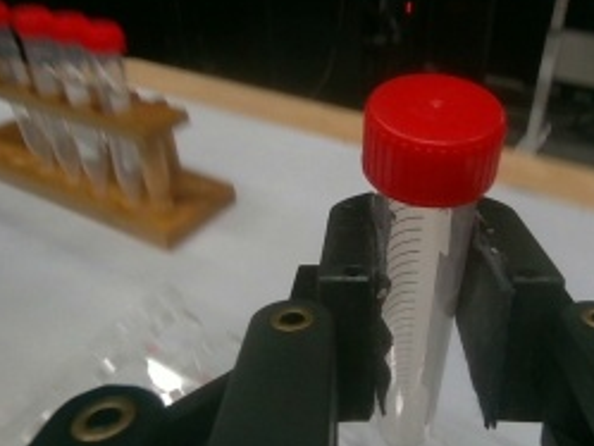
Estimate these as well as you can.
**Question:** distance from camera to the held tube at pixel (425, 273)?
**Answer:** Around 7.4cm.

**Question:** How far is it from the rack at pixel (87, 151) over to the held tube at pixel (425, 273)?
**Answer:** About 32.6cm.

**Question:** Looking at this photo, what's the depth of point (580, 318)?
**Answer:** 6.5cm or so.

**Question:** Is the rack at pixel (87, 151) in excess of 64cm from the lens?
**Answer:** No.

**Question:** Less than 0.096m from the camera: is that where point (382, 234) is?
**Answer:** Yes.

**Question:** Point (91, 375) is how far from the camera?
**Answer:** I'd estimate 27.0cm.

